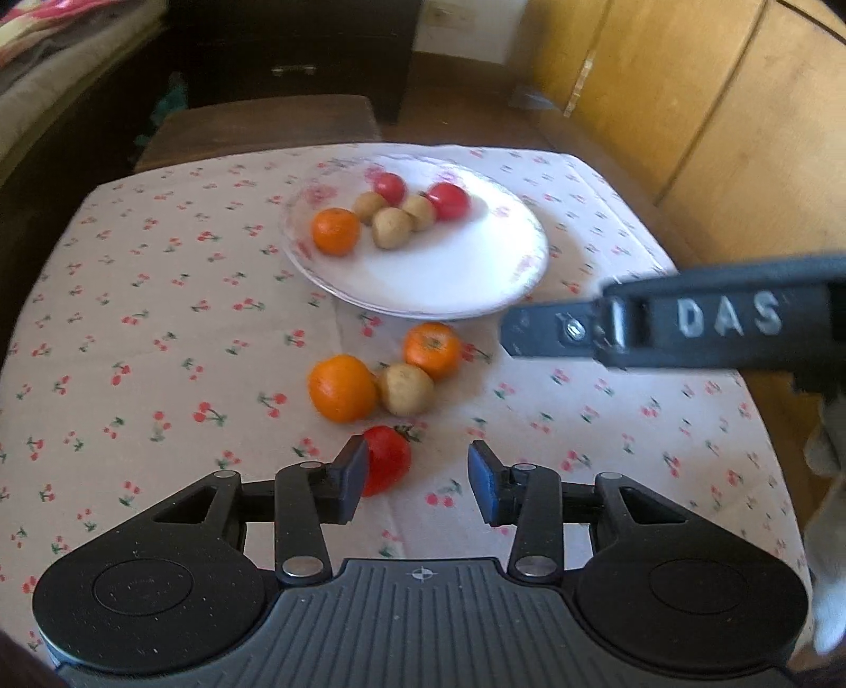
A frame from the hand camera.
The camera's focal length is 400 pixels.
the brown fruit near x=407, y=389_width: 28 mm
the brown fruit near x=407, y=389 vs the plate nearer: the brown fruit
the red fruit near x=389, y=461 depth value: 179 mm
